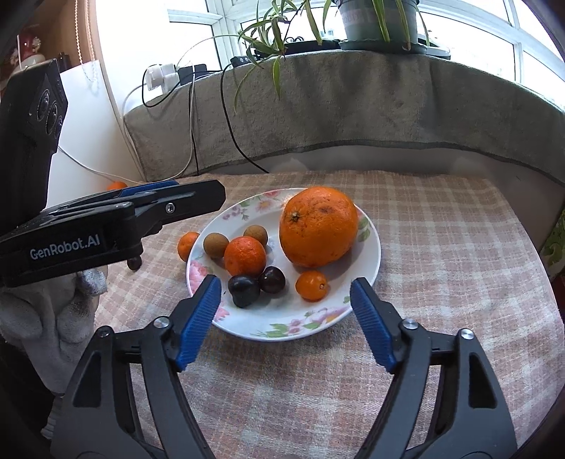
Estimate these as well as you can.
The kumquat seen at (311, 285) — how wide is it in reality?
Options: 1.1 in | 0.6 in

1.1 in

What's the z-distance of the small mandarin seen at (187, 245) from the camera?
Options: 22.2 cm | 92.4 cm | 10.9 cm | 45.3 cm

22.2 cm

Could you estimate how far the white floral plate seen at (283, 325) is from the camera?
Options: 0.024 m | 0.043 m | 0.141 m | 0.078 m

0.141 m

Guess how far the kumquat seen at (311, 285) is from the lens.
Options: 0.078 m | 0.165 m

0.165 m

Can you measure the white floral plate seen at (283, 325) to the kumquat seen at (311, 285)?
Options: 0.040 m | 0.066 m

0.040 m

